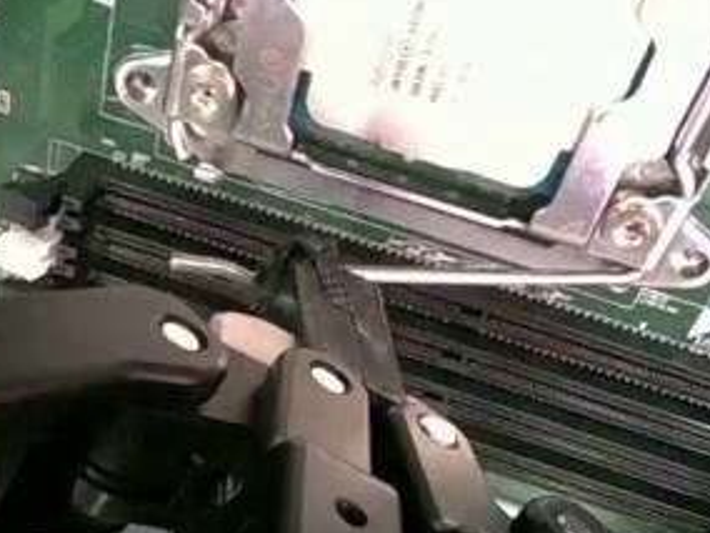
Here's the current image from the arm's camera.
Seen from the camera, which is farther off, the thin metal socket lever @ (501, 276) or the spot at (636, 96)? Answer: The thin metal socket lever @ (501, 276)
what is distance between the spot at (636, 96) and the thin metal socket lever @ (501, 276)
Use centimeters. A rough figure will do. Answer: About 4 cm
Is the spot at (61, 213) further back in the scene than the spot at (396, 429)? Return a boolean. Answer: True
